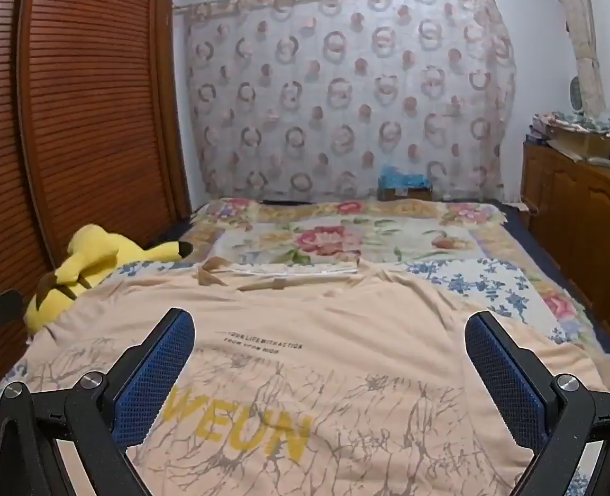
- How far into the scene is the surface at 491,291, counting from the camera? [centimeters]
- That's 38.1 cm.
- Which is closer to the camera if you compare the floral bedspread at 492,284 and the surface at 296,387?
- The surface at 296,387 is closer.
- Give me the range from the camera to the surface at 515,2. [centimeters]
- Its depth is about 138.7 cm.
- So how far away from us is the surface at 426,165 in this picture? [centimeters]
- 202.7 cm.
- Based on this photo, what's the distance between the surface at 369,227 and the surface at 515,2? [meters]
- Roughly 1.942 m.
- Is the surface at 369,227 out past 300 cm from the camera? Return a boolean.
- false
